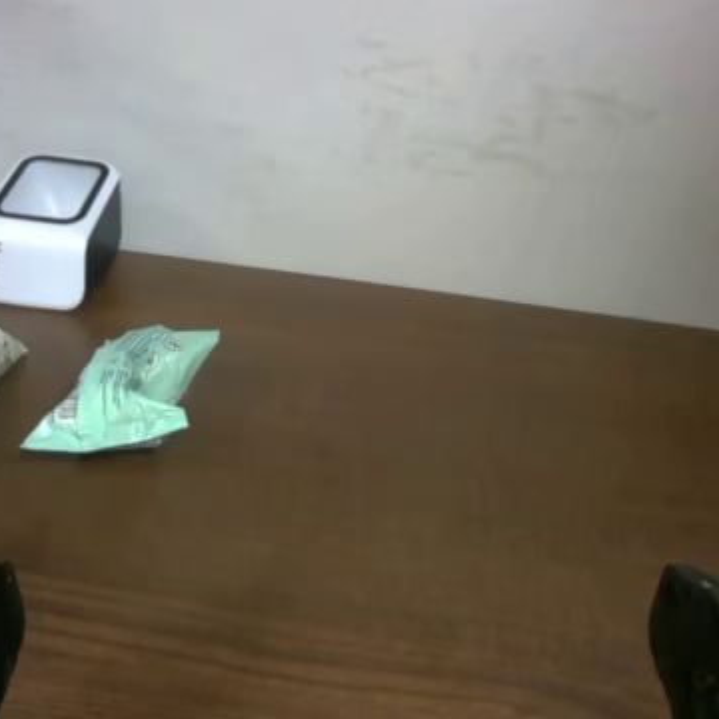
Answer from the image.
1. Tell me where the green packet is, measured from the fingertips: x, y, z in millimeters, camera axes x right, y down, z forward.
(-115, -5, 255)
